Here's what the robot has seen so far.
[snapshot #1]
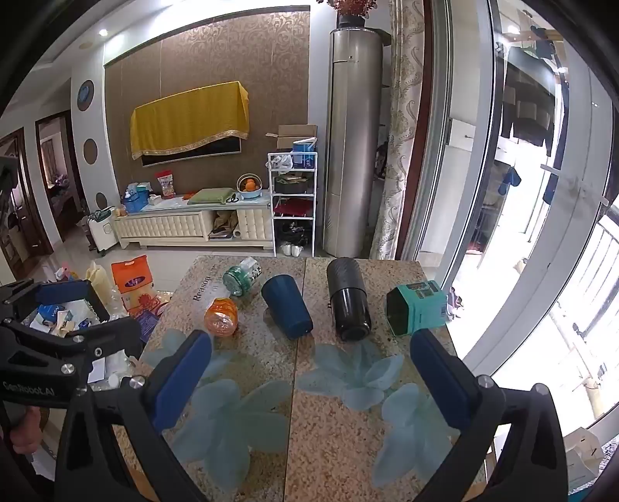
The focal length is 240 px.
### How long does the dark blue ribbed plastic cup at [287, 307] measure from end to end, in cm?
about 12.7cm

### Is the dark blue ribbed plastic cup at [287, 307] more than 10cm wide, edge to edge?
no

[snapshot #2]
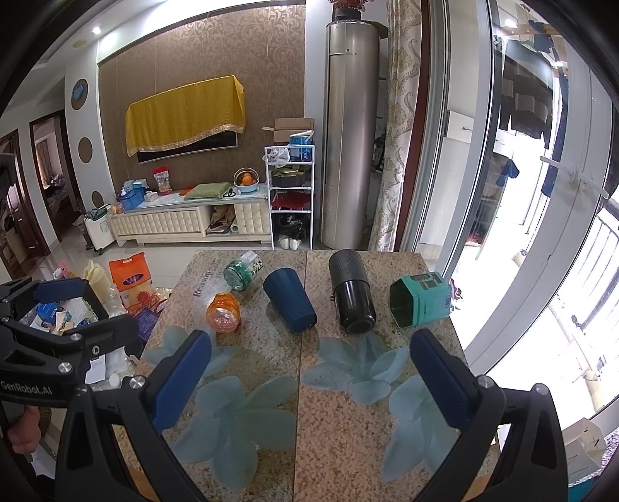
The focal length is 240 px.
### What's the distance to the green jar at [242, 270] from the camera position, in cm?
about 48.2cm

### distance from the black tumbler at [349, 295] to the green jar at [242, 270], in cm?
about 22.6cm

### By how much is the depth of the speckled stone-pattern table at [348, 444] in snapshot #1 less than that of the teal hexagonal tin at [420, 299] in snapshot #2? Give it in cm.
10.0cm

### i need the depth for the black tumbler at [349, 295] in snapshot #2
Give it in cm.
about 42.1cm

